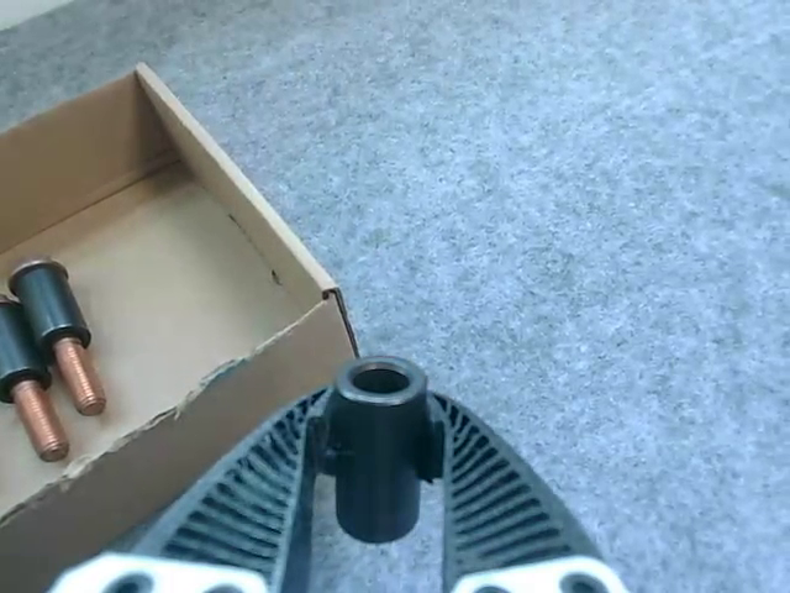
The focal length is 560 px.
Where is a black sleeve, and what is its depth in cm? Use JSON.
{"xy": [377, 481], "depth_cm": 11.8}
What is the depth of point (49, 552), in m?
0.16
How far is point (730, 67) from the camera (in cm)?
28.2
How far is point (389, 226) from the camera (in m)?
0.24
